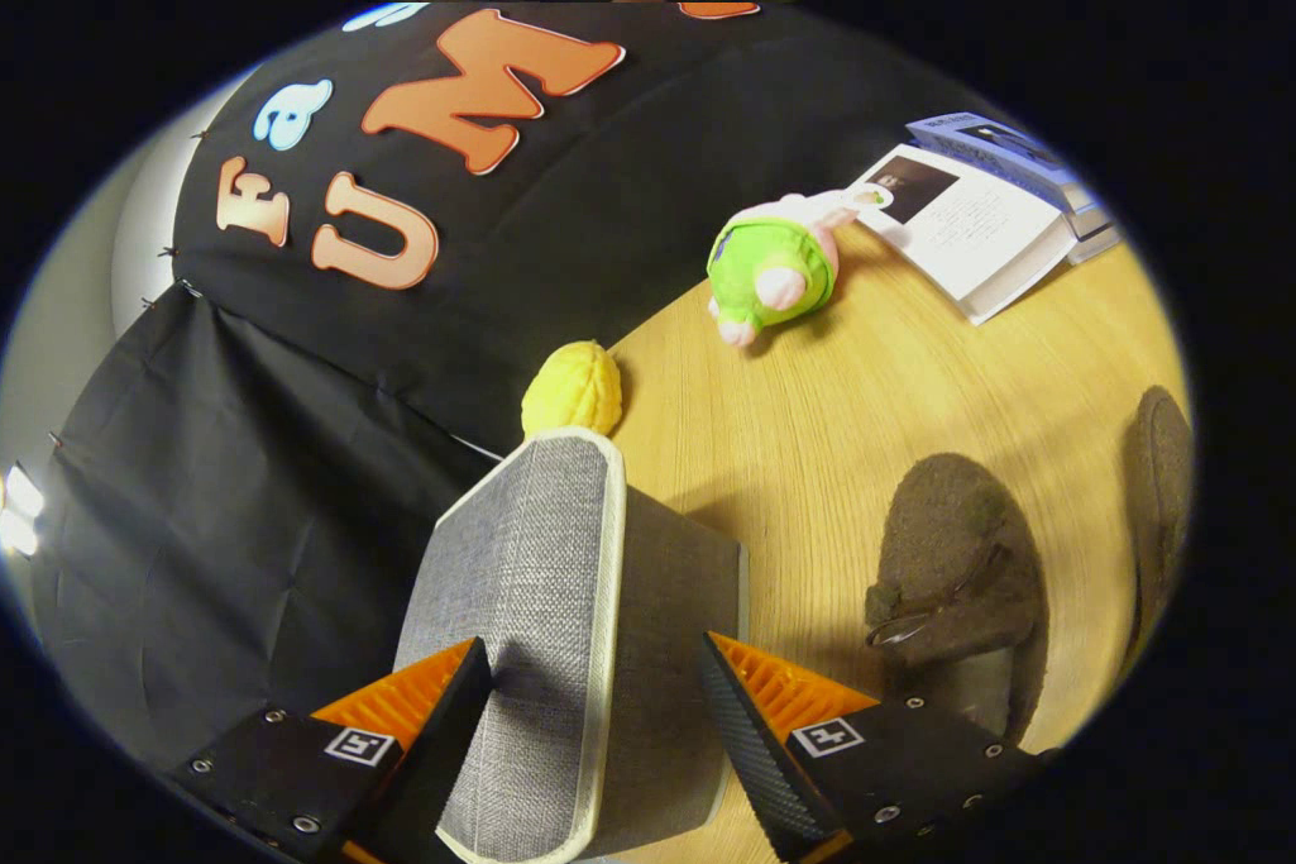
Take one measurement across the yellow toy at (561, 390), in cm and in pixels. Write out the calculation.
Physical span ≈ 12.7 cm
Edge pixels: (526, 392), (622, 387)
Apparent span = √((622 - 526)² + (392 - 387)²) = 96 px
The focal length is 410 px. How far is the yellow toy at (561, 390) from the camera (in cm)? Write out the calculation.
Depth = focal length · physical span / apparent span = 410 · 12.7 / 96 = 54.2 cm
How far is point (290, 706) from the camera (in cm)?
62.8
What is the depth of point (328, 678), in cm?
72.5
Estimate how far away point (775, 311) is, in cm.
31.1
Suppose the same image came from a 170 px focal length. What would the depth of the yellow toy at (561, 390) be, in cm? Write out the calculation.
Depth = focal length · physical span / apparent span = 170 · 12.7 / 96 = 22.5 cm
